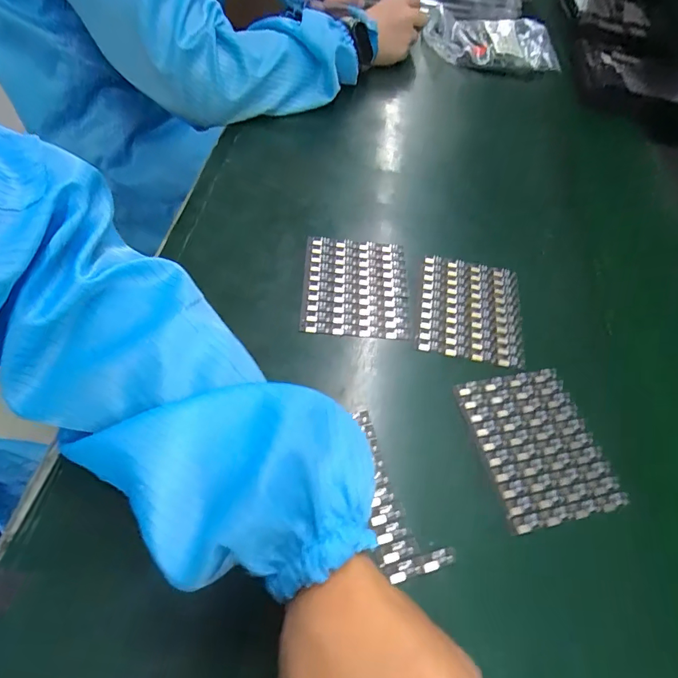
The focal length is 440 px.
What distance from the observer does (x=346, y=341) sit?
1.067ft

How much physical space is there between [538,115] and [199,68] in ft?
1.925

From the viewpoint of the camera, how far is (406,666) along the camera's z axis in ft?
0.545

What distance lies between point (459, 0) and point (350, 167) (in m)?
0.533

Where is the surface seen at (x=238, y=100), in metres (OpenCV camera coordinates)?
(-0.099, -0.236, 0.437)

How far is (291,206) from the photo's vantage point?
1.408ft

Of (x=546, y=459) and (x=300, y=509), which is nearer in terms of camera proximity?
(x=300, y=509)

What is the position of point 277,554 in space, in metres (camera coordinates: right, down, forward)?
(-0.025, 0.088, 0.181)

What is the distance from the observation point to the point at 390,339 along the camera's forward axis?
13.02 inches

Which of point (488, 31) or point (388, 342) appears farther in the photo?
point (488, 31)

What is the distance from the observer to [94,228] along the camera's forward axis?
0.241 metres

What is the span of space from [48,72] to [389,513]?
2.218ft

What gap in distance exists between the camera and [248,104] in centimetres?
45.1

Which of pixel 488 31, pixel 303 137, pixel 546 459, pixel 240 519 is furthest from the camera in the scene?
pixel 488 31

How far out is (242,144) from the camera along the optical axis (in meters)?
0.472

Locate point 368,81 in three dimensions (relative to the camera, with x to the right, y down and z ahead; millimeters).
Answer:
(39, -343, 589)

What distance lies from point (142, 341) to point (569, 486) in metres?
0.267

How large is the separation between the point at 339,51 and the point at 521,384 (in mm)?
409

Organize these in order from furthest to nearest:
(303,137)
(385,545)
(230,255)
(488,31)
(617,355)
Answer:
1. (617,355)
2. (488,31)
3. (303,137)
4. (230,255)
5. (385,545)

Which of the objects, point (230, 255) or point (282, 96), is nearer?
point (230, 255)

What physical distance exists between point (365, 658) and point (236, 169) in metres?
0.417

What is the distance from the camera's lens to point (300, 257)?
0.373 m

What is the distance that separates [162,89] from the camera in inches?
17.53
